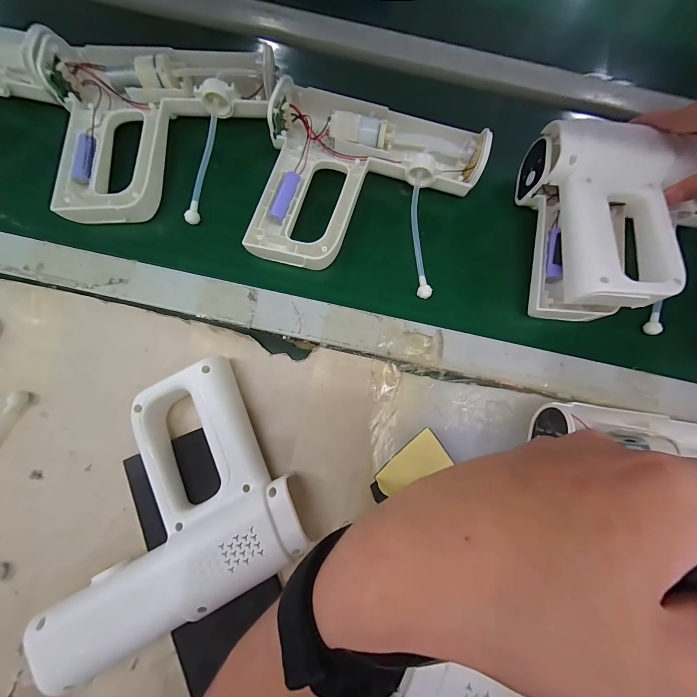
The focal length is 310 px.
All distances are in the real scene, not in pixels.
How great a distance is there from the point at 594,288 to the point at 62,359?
0.47 metres

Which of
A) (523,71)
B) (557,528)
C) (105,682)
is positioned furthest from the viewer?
(523,71)

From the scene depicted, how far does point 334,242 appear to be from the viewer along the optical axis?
303 mm

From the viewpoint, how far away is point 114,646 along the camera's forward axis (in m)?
0.23

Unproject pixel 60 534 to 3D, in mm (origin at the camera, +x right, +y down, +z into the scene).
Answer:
(-250, 161, 271)

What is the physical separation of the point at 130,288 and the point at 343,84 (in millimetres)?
346

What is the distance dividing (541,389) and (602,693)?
0.858 feet

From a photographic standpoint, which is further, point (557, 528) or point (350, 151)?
point (350, 151)

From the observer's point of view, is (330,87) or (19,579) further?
(330,87)

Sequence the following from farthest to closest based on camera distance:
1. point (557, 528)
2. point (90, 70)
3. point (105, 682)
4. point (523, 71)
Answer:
point (523, 71)
point (90, 70)
point (105, 682)
point (557, 528)

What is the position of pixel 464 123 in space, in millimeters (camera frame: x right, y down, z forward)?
(145, -282, 392)

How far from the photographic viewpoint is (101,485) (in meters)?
0.29

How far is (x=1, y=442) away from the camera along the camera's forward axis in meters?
0.28

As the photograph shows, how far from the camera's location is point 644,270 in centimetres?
27.5

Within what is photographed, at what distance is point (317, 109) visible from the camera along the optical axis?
32.6 centimetres

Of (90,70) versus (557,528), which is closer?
(557,528)

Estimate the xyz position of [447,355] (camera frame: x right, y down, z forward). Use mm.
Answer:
(97, 7, 306)

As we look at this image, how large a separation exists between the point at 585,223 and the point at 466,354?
0.474ft

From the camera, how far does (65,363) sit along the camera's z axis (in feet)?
0.98

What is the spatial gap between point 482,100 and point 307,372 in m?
0.38

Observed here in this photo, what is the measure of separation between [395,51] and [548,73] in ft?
0.60

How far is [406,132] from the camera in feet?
1.09

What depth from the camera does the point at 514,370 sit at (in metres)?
0.30
